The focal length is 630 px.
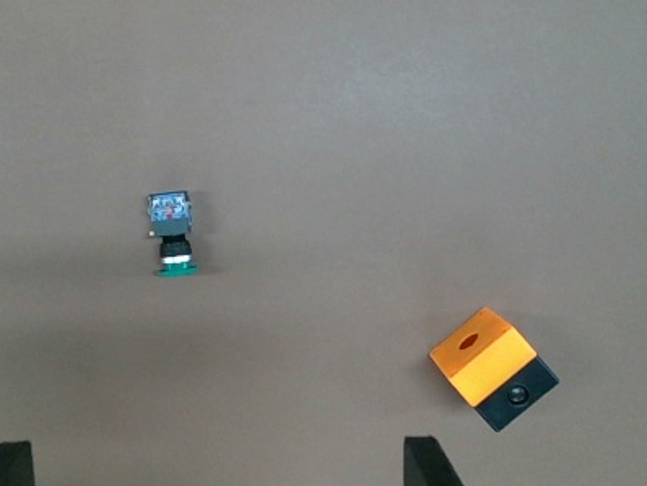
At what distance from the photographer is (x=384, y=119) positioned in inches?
23.16

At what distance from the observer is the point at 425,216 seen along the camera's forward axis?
0.604 meters

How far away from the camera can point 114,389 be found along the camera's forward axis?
60.9cm

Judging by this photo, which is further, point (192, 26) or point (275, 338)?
point (275, 338)

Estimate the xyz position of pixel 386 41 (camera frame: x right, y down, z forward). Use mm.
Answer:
(57, -185, 578)

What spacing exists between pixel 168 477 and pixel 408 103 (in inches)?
17.13

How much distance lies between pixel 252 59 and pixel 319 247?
187 mm

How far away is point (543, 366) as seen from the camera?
0.555m

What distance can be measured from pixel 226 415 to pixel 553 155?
399mm

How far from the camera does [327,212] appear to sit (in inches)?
23.53

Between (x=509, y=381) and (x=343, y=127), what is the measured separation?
265 mm

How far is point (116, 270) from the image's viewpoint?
592mm

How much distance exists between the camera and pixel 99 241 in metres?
0.587

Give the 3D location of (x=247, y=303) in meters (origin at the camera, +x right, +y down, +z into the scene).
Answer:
(-0.073, 0.058, 0.605)

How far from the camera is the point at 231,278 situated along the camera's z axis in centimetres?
60.1

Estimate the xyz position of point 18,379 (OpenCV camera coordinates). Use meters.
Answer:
(-0.302, 0.136, 0.601)

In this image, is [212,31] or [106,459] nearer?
[212,31]

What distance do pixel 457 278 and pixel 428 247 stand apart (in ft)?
0.135

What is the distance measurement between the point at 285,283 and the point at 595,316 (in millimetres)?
298

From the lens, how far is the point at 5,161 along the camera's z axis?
0.570 metres
